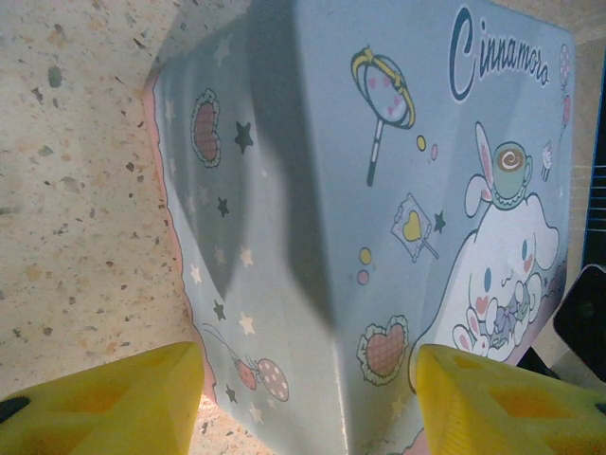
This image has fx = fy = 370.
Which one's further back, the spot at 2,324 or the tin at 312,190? the spot at 2,324
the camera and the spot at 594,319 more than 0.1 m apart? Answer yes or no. yes
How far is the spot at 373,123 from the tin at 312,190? ~0.019 m
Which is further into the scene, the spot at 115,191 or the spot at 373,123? the spot at 115,191
